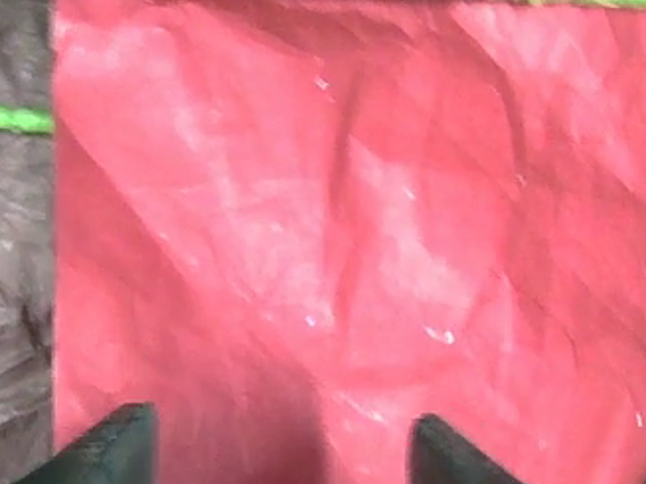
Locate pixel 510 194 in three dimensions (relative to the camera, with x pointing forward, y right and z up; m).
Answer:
(0.210, 0.045, 0.011)

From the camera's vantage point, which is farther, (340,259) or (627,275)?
(627,275)

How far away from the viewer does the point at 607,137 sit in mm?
224

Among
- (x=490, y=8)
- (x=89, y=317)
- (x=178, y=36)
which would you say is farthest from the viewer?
(x=490, y=8)

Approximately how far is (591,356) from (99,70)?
13.2 cm

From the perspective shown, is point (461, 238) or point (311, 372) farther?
point (461, 238)

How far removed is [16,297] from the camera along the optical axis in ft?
0.628

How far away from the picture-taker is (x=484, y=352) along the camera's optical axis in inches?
7.77

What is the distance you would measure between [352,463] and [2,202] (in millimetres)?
97

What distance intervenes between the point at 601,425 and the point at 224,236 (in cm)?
10.3

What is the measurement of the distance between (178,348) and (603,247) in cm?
11.4

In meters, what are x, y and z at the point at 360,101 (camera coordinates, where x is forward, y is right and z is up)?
(0.197, 0.008, 0.031)

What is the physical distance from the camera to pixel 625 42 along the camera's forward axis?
226 mm

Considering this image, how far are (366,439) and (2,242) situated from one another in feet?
0.303

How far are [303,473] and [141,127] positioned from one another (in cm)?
7.8

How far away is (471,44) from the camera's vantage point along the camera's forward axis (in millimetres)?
215

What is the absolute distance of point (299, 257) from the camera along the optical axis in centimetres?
18.2

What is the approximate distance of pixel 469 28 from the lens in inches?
8.49

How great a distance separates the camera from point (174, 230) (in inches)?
6.78

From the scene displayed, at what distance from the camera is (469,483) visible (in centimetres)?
10.3

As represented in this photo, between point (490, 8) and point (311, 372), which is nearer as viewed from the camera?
point (311, 372)

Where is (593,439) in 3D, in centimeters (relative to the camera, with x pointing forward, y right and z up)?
(20.4, 6.5, -4.8)

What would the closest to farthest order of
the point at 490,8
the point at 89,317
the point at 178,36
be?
1. the point at 89,317
2. the point at 178,36
3. the point at 490,8
